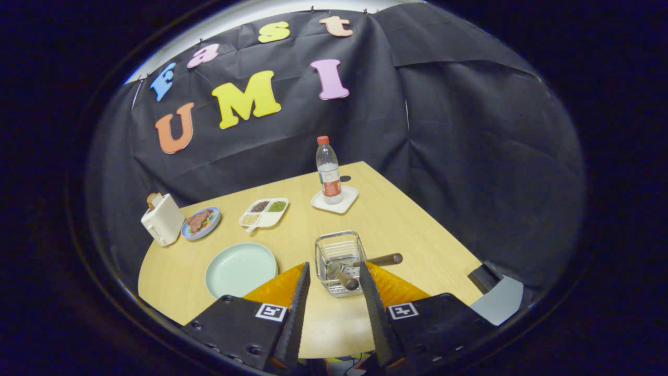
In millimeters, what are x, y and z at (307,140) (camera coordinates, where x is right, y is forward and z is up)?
(-169, 868, 321)

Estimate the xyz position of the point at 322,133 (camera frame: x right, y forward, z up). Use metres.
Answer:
(-0.088, 0.872, 0.370)

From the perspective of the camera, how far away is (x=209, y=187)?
2.520ft

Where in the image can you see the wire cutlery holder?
[342, 257]

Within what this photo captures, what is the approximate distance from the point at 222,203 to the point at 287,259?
529 millimetres

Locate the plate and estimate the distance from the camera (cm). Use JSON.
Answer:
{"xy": [240, 270], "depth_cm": 30.8}

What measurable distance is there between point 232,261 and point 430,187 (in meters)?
1.032

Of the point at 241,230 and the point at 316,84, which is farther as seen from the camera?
the point at 316,84

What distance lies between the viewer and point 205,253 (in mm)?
360

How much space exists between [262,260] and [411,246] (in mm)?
344

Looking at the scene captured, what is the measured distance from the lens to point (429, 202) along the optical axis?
95.7 cm

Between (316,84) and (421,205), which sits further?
(421,205)

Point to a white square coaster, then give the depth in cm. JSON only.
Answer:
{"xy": [346, 200], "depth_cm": 53.9}

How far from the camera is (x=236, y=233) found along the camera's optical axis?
17.61 inches

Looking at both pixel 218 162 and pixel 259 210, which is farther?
pixel 218 162

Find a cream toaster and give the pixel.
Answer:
(163, 220)

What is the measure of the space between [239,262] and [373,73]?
113.9 centimetres

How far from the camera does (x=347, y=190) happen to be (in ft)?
1.953

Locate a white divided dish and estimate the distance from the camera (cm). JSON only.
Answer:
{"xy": [264, 211], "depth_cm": 52.5}

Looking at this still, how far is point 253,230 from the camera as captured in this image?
458mm

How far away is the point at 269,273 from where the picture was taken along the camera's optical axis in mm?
302

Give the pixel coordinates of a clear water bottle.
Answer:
[329,171]

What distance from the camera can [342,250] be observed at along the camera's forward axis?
12.77 inches
